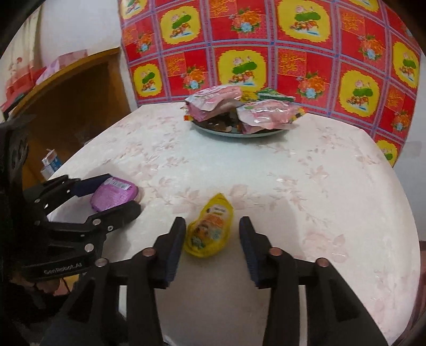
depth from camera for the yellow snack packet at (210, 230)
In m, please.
around 0.10 m
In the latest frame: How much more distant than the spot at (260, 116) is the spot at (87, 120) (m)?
around 0.41 m
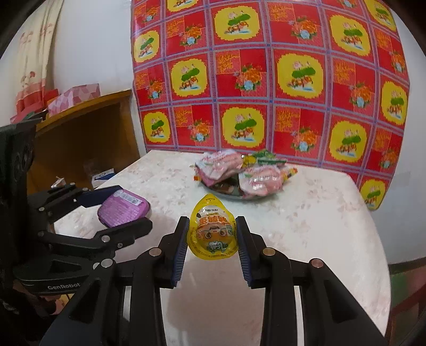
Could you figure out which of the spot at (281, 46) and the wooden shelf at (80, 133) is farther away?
the wooden shelf at (80, 133)
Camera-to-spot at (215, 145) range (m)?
around 0.47 m
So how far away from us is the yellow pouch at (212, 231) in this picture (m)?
around 0.10 m
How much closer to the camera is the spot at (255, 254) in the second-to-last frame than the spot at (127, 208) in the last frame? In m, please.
0.07 m
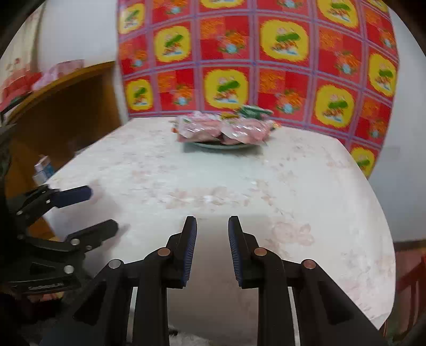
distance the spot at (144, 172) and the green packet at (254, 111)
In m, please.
around 0.22 m
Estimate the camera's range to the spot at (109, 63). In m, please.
around 0.37 m
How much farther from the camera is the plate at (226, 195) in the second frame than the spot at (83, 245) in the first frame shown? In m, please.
0.19 m
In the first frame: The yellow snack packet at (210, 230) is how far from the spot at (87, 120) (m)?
around 0.83 m
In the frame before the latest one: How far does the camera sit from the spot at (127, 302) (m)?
around 0.13 m
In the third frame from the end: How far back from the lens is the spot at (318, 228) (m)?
around 0.12 m
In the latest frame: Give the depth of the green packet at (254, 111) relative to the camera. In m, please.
around 0.28 m
